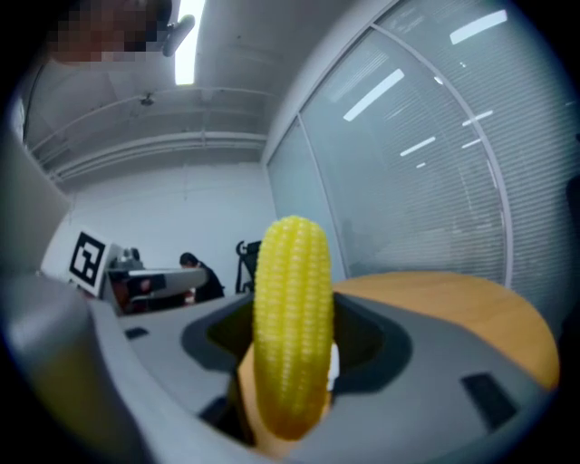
Q: Where in the image do you see the corn cob, and how far from the camera (in feet)? If something is missing from the image, reply 'absent'.
A: (x=292, y=326), 0.3 ft
